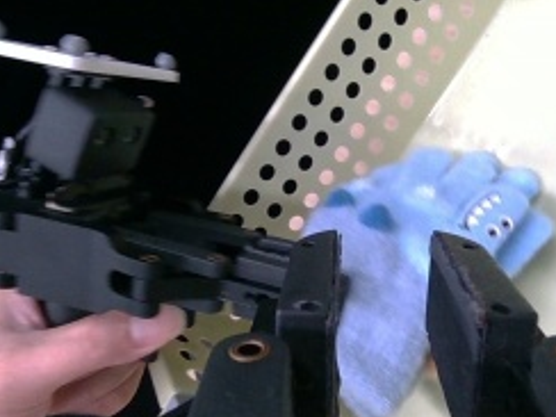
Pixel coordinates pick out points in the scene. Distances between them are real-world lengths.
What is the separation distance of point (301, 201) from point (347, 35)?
88 millimetres

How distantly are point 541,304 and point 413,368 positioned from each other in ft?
0.23

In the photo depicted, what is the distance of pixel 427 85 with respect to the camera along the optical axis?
275 millimetres

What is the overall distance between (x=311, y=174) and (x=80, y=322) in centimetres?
13.4

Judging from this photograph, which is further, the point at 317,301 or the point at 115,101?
the point at 115,101

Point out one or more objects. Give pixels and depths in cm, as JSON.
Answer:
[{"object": "glove", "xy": [445, 219], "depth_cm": 18.5}]

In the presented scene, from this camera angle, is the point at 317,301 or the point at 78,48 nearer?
the point at 317,301

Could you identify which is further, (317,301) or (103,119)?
(103,119)

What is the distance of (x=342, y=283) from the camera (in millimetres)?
184

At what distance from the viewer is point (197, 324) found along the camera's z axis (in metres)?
0.26

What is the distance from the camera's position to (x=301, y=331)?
7.3 centimetres

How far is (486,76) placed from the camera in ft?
0.87

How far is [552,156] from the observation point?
0.21 meters

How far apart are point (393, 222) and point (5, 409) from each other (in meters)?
0.16

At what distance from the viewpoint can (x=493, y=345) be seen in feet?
0.20

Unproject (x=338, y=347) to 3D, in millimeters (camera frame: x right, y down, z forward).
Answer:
(22, 50, 174)

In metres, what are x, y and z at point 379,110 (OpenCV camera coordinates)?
(0.056, -0.053, 0.270)

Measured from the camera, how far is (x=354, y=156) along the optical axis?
273 millimetres
